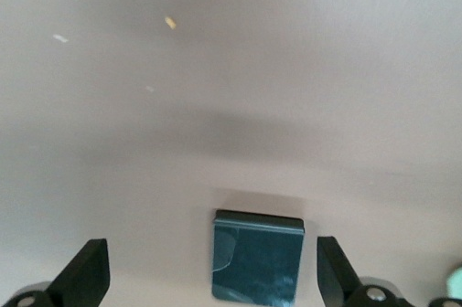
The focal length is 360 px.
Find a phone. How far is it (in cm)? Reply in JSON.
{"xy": [257, 259], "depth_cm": 28.0}
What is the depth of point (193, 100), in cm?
25.0
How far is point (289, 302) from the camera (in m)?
0.290
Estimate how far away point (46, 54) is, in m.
0.251
